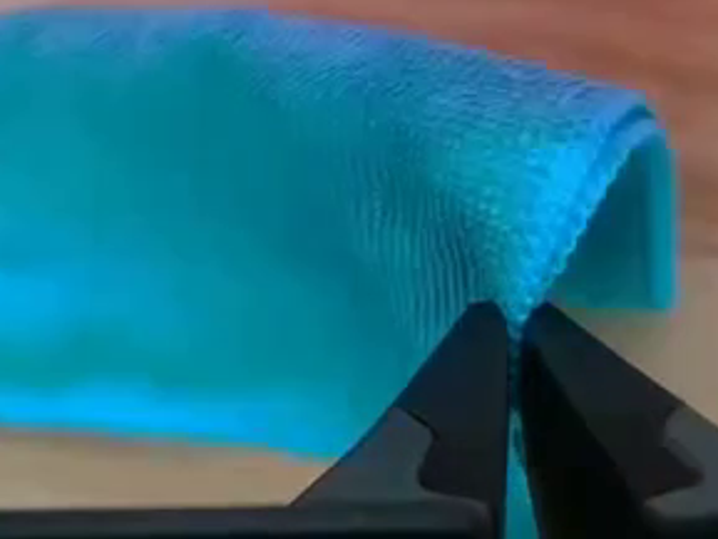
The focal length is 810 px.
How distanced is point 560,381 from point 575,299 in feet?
0.225

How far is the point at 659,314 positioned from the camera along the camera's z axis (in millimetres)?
143

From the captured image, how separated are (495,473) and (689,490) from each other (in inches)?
0.57

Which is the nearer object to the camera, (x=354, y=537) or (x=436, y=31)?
(x=354, y=537)

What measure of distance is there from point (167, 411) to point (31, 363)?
0.109ft

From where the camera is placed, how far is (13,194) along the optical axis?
171mm

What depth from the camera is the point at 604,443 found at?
0.219 ft

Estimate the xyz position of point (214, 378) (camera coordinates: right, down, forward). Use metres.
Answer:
(-0.029, 0.022, 0.170)

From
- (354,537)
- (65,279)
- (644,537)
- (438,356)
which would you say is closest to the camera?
(354,537)

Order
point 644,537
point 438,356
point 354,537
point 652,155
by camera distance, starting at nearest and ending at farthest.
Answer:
point 354,537 < point 644,537 < point 438,356 < point 652,155

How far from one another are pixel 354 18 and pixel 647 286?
0.239 ft

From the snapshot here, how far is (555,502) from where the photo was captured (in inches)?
3.21

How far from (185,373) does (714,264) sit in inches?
4.19

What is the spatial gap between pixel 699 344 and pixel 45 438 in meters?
0.145

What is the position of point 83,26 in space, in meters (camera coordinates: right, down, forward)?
(-0.053, -0.047, 0.158)

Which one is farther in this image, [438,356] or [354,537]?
[438,356]

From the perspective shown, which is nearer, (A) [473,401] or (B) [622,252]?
(A) [473,401]

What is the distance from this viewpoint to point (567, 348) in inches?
3.47

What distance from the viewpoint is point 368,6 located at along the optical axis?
0.147 m

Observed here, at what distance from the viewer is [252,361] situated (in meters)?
0.165

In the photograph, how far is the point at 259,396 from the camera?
0.550 ft

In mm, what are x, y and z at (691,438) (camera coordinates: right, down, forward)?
(28, 14, 66)

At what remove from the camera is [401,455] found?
6.6cm
